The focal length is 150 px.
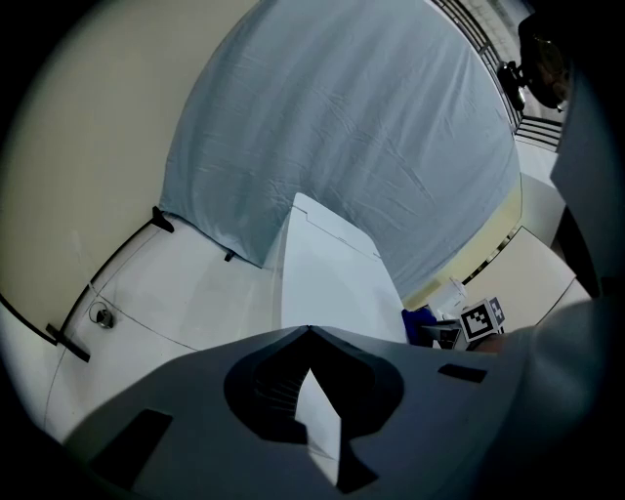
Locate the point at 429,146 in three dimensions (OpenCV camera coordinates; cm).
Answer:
(53.2, -45.9, 49.1)

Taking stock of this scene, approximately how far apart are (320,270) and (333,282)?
0.034 meters

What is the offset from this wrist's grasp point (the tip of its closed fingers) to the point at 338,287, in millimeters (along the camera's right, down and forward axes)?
(42, 27, 171)

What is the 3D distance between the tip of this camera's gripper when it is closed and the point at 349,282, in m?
0.219

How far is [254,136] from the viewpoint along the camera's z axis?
49.5cm

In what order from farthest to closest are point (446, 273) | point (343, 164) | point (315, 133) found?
1. point (446, 273)
2. point (343, 164)
3. point (315, 133)

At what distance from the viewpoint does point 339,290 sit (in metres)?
0.277

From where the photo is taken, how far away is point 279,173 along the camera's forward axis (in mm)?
579

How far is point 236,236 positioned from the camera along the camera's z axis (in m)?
0.728

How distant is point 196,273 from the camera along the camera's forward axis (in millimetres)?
567

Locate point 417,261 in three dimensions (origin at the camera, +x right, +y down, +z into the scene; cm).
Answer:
(73.0, 10.0, 90.1)

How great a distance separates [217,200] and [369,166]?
0.725m

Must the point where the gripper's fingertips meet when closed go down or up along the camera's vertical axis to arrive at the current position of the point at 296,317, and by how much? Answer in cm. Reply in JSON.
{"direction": "down", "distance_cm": 4.0}

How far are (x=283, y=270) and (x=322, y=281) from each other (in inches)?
3.10

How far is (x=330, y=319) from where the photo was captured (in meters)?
0.214

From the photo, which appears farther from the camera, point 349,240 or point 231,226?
point 231,226

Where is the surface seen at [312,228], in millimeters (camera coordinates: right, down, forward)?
(-2, -50, 387)

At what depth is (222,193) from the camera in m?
0.619

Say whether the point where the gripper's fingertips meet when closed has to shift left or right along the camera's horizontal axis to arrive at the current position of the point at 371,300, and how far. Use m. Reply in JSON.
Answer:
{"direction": "right", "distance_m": 0.129}

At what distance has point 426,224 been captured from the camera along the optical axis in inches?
28.36

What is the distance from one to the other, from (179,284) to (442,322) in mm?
911

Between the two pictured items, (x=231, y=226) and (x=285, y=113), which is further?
(x=231, y=226)

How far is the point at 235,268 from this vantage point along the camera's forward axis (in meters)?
0.717

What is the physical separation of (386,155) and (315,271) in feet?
1.942

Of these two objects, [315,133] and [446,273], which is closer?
[315,133]

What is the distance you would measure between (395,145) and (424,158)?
0.555ft

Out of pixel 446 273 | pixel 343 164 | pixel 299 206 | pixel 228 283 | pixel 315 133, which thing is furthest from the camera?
pixel 446 273
